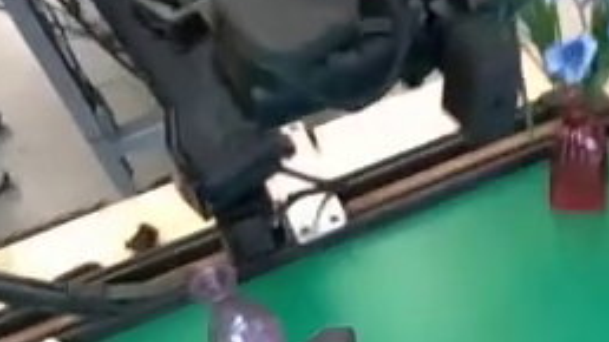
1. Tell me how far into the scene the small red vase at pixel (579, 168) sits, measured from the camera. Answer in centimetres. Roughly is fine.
The depth is 65 centimetres.
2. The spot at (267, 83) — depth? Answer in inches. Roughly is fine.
About 16 inches.
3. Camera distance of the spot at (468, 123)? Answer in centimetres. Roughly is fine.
Its depth is about 43 centimetres.
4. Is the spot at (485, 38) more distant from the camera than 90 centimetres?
No.
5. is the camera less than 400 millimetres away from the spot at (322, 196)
No.
